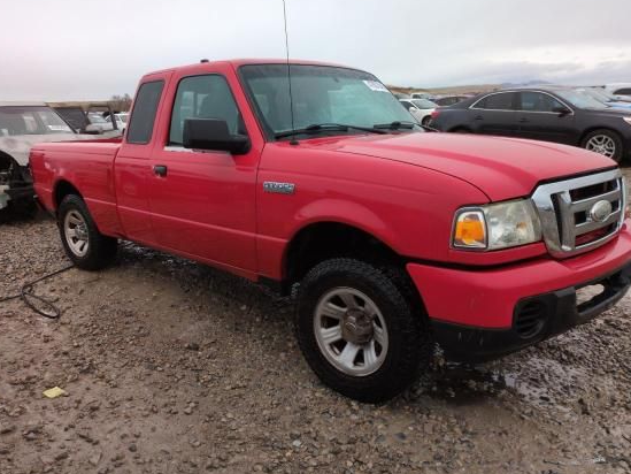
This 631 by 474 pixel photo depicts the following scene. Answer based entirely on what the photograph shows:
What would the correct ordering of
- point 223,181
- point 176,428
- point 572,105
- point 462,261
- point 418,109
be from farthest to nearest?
point 418,109
point 572,105
point 223,181
point 176,428
point 462,261

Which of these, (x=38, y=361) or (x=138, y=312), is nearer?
(x=38, y=361)

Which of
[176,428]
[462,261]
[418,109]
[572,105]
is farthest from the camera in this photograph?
[418,109]

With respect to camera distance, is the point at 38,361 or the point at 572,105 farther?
the point at 572,105

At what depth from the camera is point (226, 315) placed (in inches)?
161

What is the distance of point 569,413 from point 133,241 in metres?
3.42

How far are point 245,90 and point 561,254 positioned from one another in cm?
207

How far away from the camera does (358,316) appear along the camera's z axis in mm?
2816

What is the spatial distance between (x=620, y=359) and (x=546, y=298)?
1.26m

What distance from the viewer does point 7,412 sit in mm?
2953

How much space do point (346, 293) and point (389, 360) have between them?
40 cm

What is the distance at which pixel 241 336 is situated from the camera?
12.4 ft

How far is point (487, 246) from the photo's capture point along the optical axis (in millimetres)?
2318

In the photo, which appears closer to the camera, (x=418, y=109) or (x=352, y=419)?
(x=352, y=419)

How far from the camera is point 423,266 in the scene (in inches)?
96.4

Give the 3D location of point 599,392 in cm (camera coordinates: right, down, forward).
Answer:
(152, 83, 289)

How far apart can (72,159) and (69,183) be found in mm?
308

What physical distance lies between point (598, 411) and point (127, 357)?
9.15ft

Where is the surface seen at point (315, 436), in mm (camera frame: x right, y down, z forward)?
(0, 987, 2681)

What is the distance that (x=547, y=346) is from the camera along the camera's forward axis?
3.44 metres

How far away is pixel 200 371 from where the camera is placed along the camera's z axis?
3.34 metres

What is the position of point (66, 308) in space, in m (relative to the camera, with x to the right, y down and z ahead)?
(-2.02, 0.58, 4.37)

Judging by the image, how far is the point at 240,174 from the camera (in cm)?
322
